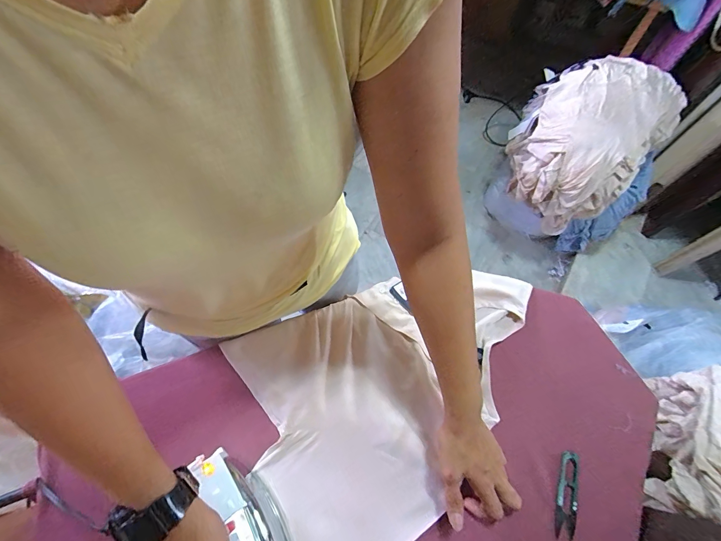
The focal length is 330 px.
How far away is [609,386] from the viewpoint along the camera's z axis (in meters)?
0.479

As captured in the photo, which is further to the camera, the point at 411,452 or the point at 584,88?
the point at 584,88

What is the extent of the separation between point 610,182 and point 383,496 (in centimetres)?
124.6

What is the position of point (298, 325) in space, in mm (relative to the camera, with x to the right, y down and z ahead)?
(-105, 94, 553)

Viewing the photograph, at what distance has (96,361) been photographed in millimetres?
299

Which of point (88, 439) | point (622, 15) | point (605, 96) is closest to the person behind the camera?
point (88, 439)

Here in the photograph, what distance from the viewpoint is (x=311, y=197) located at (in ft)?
0.868

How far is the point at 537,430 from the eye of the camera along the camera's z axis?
46.3 centimetres

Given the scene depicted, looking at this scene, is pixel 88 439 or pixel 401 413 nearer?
pixel 88 439

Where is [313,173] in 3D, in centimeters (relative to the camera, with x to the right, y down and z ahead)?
(-3.6, -7.3, 24.8)

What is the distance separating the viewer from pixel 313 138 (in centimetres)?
23.2

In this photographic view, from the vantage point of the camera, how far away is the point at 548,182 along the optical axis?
1.162m

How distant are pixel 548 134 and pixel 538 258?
56.9 centimetres

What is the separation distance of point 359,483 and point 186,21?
492mm

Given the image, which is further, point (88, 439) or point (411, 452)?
point (411, 452)

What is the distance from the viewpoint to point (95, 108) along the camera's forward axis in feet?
0.532

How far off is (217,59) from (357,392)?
0.436 meters

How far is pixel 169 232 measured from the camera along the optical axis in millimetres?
229

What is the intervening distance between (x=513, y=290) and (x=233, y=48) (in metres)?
0.522

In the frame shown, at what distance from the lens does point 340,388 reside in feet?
1.614

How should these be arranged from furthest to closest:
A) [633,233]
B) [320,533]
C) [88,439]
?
[633,233] > [320,533] > [88,439]

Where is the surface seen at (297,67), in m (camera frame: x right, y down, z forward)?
(-0.038, -0.123, 0.199)

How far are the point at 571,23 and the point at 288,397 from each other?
2.148 metres
